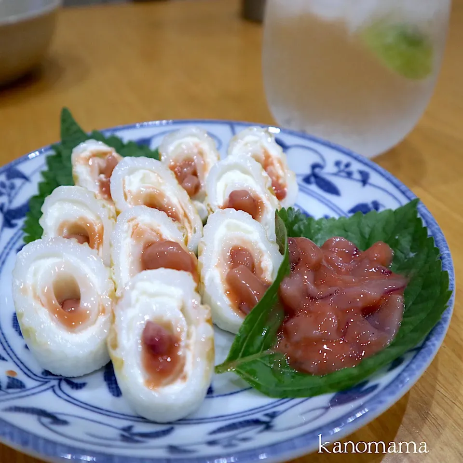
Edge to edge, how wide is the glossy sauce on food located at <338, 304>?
about 1.6 in
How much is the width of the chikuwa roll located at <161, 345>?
about 1.0 in
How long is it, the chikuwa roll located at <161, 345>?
about 1.5 in
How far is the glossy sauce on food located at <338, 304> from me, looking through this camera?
about 7.6 in
